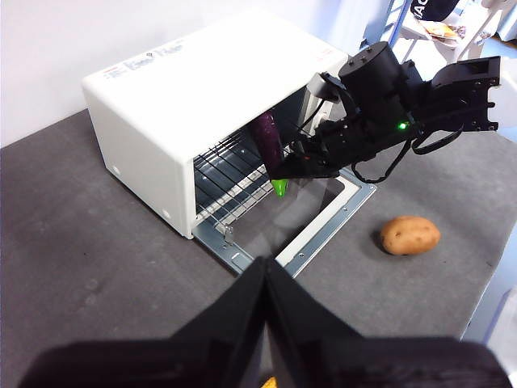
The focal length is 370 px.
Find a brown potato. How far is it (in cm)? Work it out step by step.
Pixel: (411, 234)
Endpoints: (409, 216), (409, 255)
Apparent size = 255 - 216 = 39 px
Real size ≈ 6.2 cm
Distance from the camera = focal length * real size / apparent size = 370 * 6.2 / 39 = 58.8 cm
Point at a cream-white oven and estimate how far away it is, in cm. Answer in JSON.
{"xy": [190, 106], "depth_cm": 47.4}
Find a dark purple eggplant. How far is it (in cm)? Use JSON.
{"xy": [266, 140], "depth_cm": 54.9}
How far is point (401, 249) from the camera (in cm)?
58.5
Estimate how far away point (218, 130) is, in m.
0.453
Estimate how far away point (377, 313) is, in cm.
54.7
